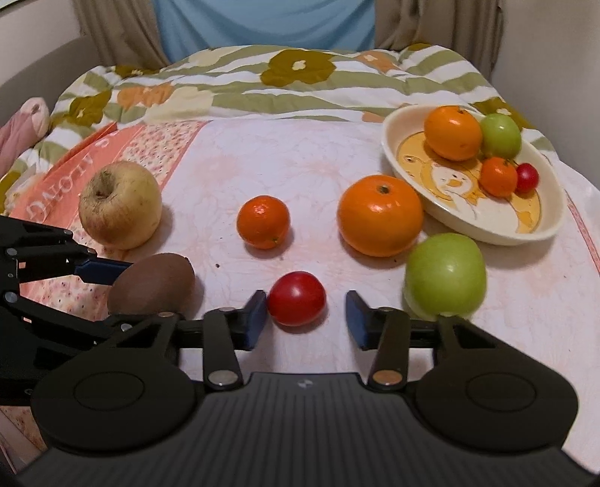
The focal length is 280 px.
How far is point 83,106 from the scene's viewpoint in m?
0.752

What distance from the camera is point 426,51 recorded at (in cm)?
87.4

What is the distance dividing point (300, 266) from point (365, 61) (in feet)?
3.304

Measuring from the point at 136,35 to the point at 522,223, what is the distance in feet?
5.455

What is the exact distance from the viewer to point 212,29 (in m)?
1.143

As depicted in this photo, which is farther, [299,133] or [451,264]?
[299,133]

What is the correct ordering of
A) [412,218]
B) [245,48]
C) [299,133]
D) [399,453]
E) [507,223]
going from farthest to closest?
[245,48]
[299,133]
[507,223]
[412,218]
[399,453]

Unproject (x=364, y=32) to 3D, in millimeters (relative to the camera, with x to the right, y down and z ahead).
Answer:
(313, -1028, 1151)

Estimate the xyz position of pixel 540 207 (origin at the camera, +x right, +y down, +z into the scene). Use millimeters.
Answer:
(235, -24, 203)

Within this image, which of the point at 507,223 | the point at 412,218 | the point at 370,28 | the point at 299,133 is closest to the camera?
the point at 412,218

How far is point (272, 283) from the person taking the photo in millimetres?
183

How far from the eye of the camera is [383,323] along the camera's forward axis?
0.316 feet

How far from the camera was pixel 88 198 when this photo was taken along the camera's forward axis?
0.543 feet

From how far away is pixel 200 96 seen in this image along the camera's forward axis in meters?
0.767

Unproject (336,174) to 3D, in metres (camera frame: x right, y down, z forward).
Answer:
(0.029, -0.052, 0.249)

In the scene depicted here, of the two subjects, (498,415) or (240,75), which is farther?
(240,75)

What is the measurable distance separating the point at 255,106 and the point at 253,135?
482 mm

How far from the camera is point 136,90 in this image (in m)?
0.821

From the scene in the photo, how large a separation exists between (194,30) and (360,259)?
1.588 meters

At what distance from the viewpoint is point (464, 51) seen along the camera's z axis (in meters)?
0.999

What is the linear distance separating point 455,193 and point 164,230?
0.254 m

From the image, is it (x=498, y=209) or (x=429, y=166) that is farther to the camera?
(x=429, y=166)
